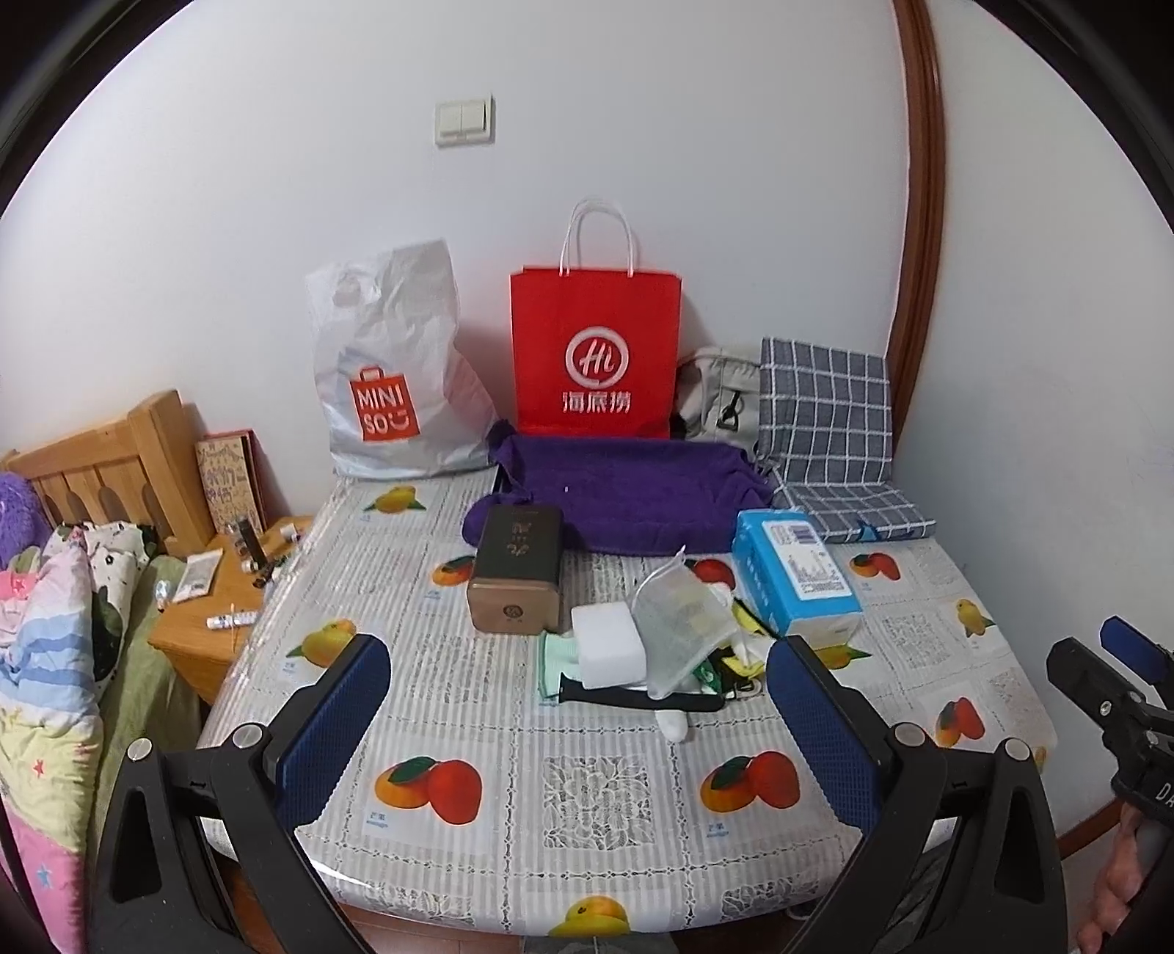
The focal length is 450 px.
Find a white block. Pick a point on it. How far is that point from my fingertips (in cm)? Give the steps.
Where the fingertips would meet: at (578, 627), depth ≈ 13.1 cm
White block: at (607, 646), depth ≈ 33.8 cm
Forward = object depth − fingertip depth = 33.8 − 13.1 = 20.7 cm
Right of the fingertips ≈ 2.2 cm
Down from the fingertips ≈ 7.1 cm
Straight-line distance = √(forward² + right² + down²) = √(20.7² + 2.2² + 7.1²) = 22.0 cm
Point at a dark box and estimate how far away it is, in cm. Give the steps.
Location: (518, 577)
Opposite edges: (473, 568), (561, 571)
Span in the image = √((561 − 473)² + (571 − 568)²) = 88 px
Physical span ≈ 7.8 cm
Distance = focal length × physical span ÷ span in the image = 450 × 7.8 ÷ 88 = 39.9 cm
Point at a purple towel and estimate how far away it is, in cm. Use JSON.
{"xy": [632, 500], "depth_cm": 58.6}
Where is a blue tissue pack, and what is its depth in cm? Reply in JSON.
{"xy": [797, 584], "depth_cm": 38.5}
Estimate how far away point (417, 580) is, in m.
0.460
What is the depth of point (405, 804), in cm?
26.4
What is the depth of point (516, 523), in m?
0.442
